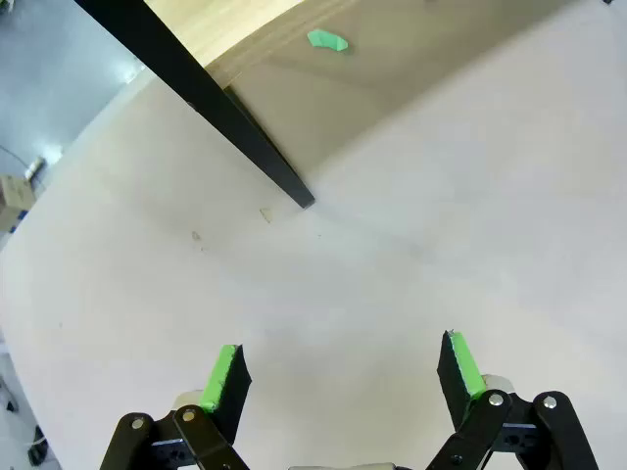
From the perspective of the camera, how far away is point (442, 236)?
0.772ft

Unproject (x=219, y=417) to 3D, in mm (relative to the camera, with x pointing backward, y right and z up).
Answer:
(-98, -31, -51)

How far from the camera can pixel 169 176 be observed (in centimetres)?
27.9

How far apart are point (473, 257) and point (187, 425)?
0.21 metres

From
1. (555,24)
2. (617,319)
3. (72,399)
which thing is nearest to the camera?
(617,319)

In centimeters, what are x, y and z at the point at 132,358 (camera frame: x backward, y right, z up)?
(-26.6, -16.2, -9.1)

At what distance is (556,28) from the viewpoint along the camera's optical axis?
233mm

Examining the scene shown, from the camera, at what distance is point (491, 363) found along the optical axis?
0.718ft

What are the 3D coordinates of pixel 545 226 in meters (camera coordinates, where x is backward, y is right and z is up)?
(-0.222, 0.163, 0.019)

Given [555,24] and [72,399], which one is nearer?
[555,24]

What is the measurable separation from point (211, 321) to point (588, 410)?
30.5 centimetres

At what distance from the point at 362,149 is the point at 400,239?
0.07 meters

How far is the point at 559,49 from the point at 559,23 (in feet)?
0.13

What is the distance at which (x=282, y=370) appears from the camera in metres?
0.24

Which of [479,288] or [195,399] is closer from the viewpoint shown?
[195,399]

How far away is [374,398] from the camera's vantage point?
0.23 metres

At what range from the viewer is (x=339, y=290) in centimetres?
24.4

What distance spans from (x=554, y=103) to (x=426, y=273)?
184 mm

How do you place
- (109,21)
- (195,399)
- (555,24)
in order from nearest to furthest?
(109,21) < (195,399) < (555,24)

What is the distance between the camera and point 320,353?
0.24m

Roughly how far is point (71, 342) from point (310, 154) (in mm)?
290

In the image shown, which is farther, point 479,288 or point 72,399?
point 72,399

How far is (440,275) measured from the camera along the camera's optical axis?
23.2cm
